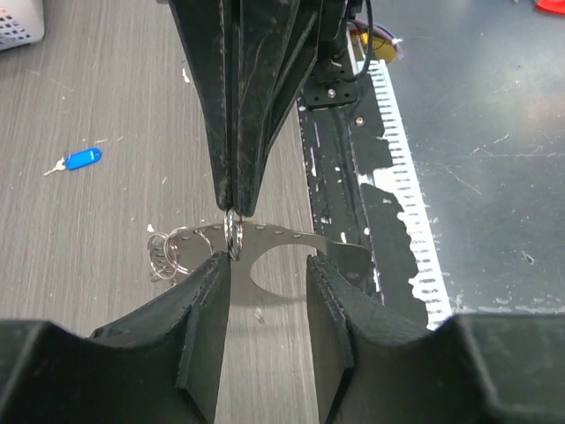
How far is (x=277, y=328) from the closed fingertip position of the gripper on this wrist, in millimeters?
266

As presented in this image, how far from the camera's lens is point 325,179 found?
18.14 inches

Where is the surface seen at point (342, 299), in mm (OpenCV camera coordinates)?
(15, 22, 95)

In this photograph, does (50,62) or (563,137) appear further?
(50,62)

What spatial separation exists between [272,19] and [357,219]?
13.72 inches

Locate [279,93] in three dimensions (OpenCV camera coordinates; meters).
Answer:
(-0.001, -0.049, 0.156)

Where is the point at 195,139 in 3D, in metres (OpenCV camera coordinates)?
(-0.114, -0.095, 0.496)

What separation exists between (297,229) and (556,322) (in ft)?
1.323

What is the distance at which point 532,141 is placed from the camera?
1.526 feet

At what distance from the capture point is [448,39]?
0.539 m

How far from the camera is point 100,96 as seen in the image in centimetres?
53.5

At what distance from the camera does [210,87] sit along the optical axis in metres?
0.119

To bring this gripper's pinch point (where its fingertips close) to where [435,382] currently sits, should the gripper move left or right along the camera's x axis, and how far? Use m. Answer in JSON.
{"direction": "right", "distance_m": 0.022}

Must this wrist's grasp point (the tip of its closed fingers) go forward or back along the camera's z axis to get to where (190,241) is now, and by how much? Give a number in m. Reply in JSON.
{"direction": "forward", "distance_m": 0.288}

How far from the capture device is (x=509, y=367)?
3.2 centimetres

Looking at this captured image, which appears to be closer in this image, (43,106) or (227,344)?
(227,344)

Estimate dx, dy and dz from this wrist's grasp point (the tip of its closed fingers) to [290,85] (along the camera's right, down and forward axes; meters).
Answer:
(0.009, -0.071, 0.009)

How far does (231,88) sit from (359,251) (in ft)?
1.083

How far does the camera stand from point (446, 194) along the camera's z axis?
17.45 inches

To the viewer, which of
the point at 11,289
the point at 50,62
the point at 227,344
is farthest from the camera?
the point at 50,62

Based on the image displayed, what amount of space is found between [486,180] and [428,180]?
6.6cm

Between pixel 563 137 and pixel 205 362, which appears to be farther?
pixel 563 137

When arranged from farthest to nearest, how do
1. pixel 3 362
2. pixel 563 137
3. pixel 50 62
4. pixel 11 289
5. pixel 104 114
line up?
pixel 50 62 > pixel 104 114 > pixel 563 137 > pixel 11 289 > pixel 3 362

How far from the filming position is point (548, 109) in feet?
1.583

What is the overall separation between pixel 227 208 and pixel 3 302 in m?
0.423

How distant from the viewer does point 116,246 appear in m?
0.441

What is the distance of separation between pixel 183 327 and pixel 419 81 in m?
0.518
